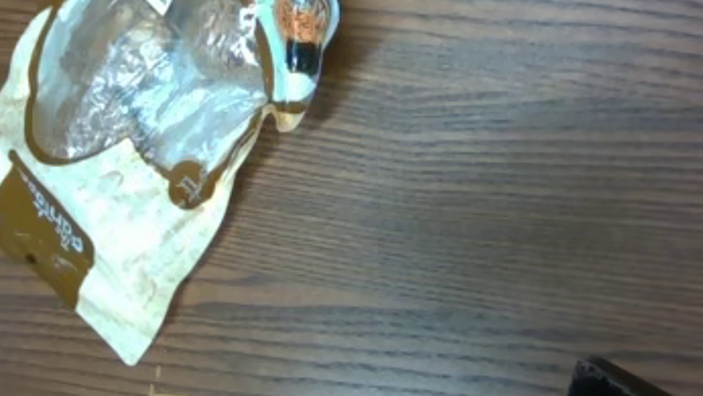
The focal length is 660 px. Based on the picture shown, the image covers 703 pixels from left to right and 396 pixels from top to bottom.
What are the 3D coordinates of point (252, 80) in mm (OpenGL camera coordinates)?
(-40, 48, -262)

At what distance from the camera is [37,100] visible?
306 mm

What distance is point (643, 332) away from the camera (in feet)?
0.897

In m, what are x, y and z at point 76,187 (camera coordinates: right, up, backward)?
(-0.126, 0.004, -0.287)

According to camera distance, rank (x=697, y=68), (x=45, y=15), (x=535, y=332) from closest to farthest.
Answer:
(x=697, y=68)
(x=535, y=332)
(x=45, y=15)

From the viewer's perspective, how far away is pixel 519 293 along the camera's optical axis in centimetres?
28.1

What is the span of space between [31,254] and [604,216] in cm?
26.5

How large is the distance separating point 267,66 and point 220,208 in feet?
0.222

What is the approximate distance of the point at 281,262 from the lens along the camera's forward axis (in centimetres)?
30.3

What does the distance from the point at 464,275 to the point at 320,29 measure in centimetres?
11.7

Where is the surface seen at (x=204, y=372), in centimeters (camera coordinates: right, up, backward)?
(-7.3, -8.5, -32.1)

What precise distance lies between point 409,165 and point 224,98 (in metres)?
0.082

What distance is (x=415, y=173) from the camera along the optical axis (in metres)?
0.283

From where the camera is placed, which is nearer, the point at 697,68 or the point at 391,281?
the point at 697,68

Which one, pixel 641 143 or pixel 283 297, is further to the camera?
pixel 283 297

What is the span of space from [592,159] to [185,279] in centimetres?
18.5

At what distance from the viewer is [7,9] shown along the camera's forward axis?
318 millimetres

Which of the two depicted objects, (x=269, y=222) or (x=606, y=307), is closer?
(x=606, y=307)

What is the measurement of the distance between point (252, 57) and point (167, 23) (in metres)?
0.043

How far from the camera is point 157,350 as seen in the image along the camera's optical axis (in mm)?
325

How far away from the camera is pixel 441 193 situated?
0.282 meters

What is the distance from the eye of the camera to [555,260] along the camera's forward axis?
0.276m

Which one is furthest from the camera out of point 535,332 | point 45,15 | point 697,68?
point 45,15
